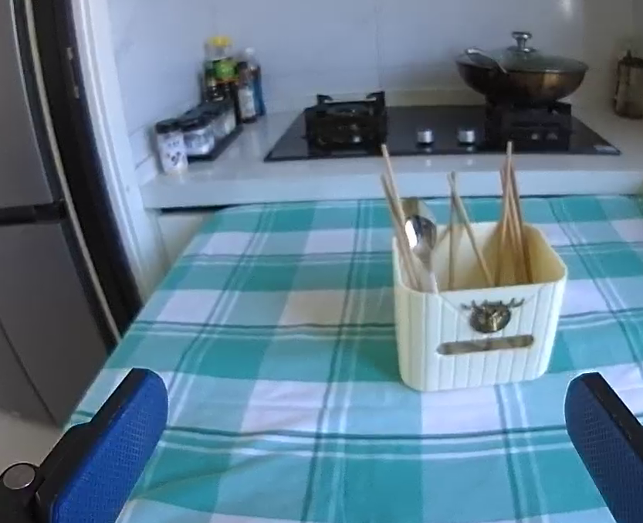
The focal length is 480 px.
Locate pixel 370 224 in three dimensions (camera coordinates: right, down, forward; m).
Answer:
(0.083, -0.063, 0.804)

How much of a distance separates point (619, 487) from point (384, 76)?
4.508ft

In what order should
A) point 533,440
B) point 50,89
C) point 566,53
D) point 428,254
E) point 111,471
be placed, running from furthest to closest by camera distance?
point 566,53, point 50,89, point 428,254, point 533,440, point 111,471

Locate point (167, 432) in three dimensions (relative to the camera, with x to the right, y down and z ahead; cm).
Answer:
(-16.3, 17.8, 46.0)

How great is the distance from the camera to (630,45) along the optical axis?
3.652ft

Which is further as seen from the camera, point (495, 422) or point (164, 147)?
point (164, 147)

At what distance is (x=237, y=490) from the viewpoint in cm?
39.2

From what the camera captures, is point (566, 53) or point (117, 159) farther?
point (566, 53)

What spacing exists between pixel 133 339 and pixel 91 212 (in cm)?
43.0

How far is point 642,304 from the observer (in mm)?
528

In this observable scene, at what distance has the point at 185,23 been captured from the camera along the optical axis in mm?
1101

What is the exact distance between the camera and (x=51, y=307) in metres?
1.083

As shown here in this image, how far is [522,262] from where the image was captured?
490mm

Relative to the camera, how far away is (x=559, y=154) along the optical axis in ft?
2.830

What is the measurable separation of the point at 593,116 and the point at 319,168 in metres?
0.801

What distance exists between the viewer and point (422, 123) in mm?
1110

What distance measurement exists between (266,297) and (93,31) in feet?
1.907

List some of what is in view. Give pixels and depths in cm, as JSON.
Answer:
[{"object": "cream holder", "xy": [480, 316], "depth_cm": 41.6}]
